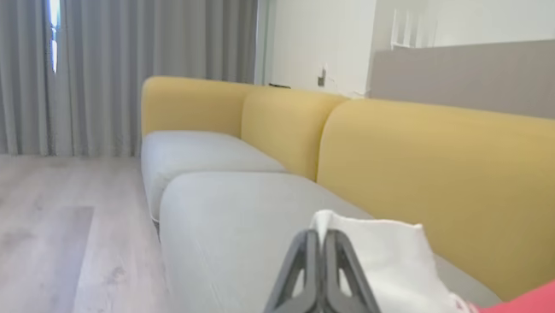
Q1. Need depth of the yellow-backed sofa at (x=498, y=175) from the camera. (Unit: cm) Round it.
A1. 84 cm

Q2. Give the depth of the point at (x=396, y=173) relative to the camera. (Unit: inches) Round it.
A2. 47 in

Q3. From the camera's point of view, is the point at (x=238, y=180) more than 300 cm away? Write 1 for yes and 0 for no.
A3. 0

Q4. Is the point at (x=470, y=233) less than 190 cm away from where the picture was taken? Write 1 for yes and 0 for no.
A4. 1

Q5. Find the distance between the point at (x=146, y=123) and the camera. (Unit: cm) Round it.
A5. 273 cm

